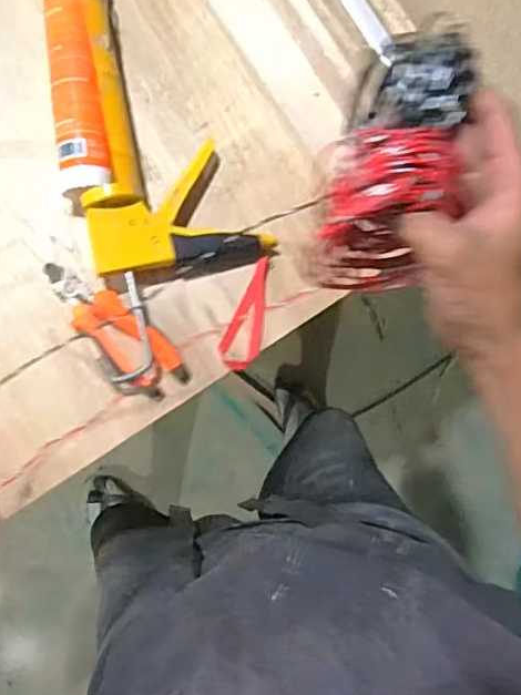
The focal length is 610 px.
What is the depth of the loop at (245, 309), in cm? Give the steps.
Opposite edges: (269, 262), (223, 362)
Physical span ≈ 10.5 cm
Span in the image = sqrt((269 - 223)^2 + (362 - 262)^2) = 110 px
Depth = focal length * physical span / span in the image = 610 * 10.5 / 110 = 58.2 cm
